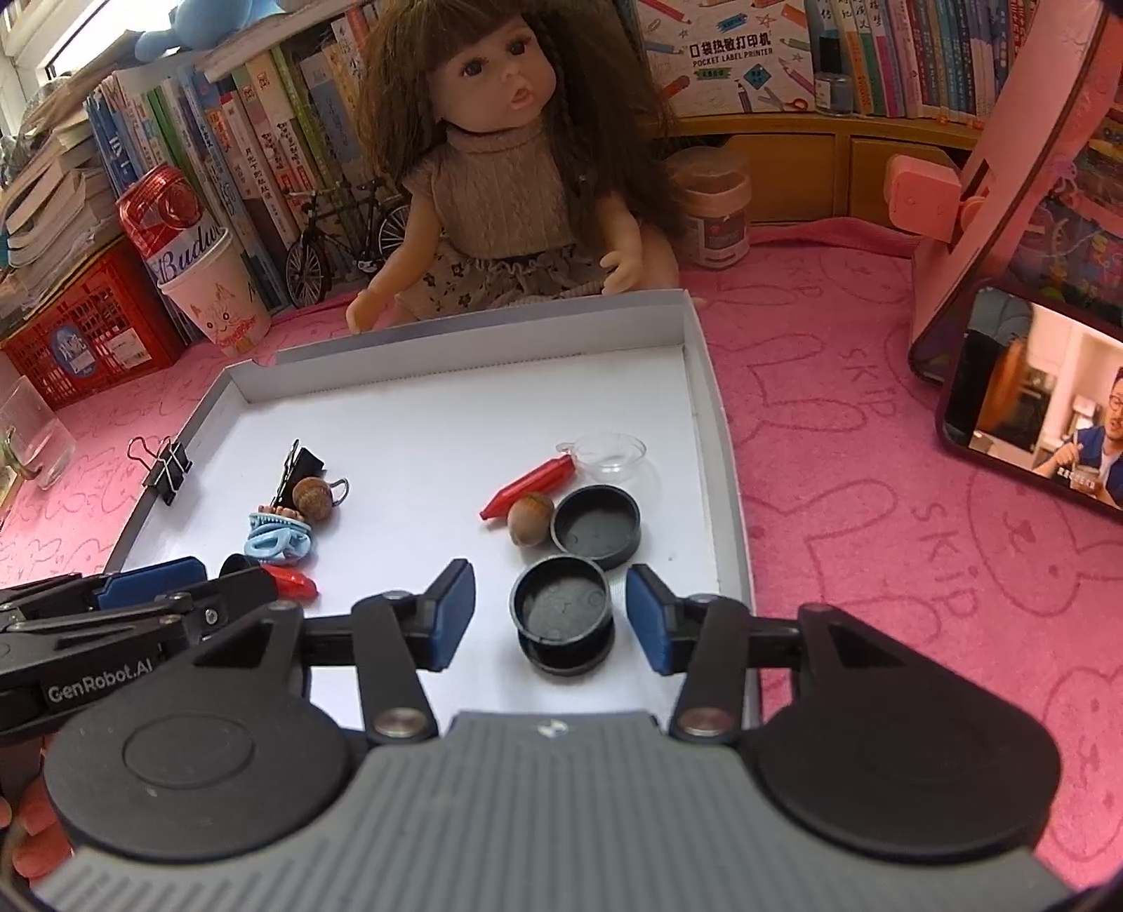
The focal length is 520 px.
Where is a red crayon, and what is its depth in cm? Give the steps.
Location: (559, 470)
Opposite edges: (480, 515), (573, 462)
Apparent size = √((573 − 480)² + (515 − 462)²) = 107 px
True size ≈ 4.4 cm
Depth = focal length × true size / apparent size = 520 × 4.4 / 107 = 21.4 cm
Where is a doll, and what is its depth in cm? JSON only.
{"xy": [504, 109], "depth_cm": 23.1}
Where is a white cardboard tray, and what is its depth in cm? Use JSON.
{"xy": [439, 413], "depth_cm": 27.0}
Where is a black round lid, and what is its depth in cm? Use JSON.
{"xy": [594, 524], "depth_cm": 20.0}
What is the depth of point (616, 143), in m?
0.258
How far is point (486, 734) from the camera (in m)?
0.054
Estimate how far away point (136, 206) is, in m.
0.272
